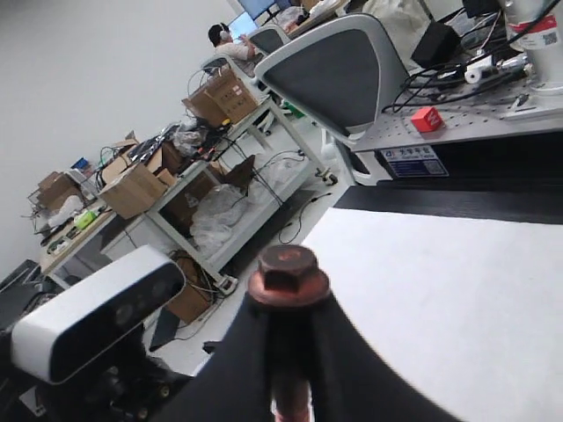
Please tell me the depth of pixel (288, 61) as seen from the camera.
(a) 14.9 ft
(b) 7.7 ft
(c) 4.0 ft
(c) 4.0 ft
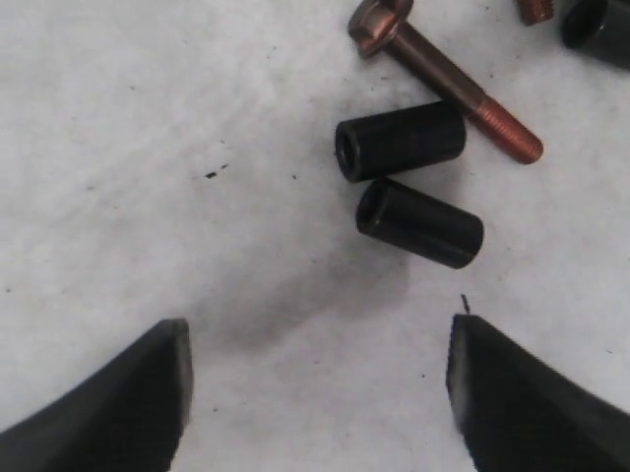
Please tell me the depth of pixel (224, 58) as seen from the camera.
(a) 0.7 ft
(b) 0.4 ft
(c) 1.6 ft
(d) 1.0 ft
(b) 0.4 ft
